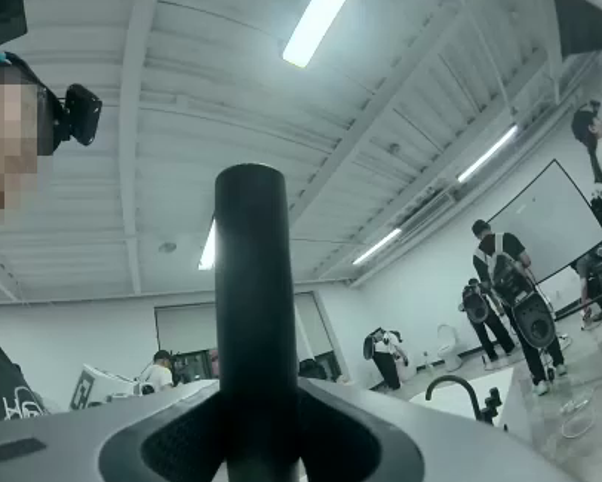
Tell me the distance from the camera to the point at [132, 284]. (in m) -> roughly 2.39 m
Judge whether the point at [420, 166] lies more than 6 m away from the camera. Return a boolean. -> false
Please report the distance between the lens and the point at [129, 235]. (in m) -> roughly 1.74 m
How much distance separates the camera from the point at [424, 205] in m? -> roughly 3.78 m
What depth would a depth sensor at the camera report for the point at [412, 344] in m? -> roughly 4.23 m
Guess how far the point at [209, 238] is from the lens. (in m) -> roughly 2.08 m
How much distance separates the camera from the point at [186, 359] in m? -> roughly 2.65 m
